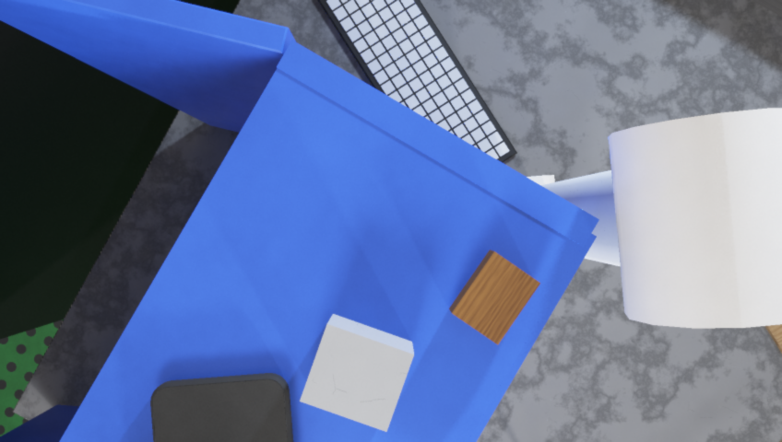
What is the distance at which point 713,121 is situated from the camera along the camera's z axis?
0.293m

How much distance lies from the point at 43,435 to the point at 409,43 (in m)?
0.750

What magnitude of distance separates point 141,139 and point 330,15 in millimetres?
572

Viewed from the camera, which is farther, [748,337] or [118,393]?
[748,337]

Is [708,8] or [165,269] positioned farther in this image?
[708,8]

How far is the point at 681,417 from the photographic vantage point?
0.985 m

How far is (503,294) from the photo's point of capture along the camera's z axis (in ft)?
1.055

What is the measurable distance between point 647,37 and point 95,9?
862mm

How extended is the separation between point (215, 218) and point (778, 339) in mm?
949

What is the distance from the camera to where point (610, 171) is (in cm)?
45.3

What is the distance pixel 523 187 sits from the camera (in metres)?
0.337

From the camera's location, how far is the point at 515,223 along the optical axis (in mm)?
337

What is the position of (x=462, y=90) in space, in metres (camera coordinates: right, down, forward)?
(0.108, -0.197, 0.965)

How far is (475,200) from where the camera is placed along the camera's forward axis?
33.7 centimetres

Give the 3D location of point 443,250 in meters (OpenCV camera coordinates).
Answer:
(0.028, 0.015, 0.338)

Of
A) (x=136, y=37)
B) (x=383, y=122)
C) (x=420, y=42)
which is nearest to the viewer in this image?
(x=383, y=122)

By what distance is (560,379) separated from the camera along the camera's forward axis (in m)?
0.985
